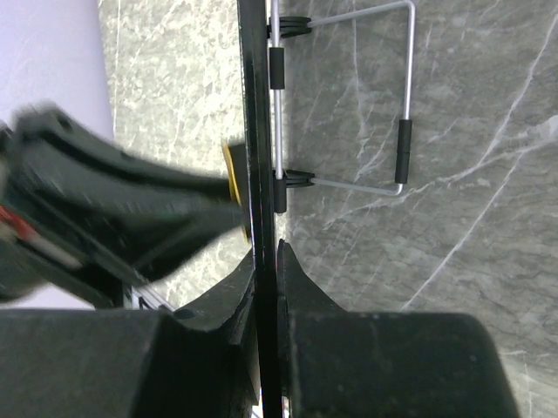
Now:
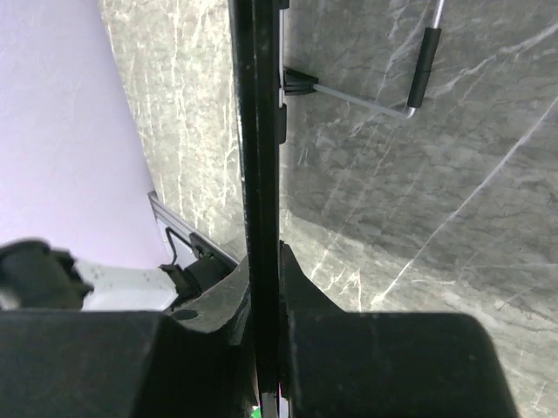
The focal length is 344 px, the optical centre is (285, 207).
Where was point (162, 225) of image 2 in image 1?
hidden
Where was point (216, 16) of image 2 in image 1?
[217, 119]
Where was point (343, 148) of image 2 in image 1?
[316, 238]
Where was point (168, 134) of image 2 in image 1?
hidden
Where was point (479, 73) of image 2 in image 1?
[424, 193]
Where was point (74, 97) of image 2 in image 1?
hidden
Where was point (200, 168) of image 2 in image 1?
hidden
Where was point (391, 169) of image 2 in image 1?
[356, 260]
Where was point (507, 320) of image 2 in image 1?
hidden
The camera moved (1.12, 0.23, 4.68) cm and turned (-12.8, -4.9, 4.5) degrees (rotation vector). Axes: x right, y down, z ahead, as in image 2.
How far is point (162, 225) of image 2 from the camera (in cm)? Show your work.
Match in image 1: hidden, so can't triangulate
Depth: about 88.3 cm
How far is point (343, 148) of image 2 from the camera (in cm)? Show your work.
Match in image 1: (316, 238)
Lens distortion: small
Corrected for the turn = (316, 238) rotated by (12.8, 4.9, -4.5) degrees = (346, 157)
Parallax in y = 157 - 148 = 9 px, too small to triangulate
Depth: about 32.9 cm
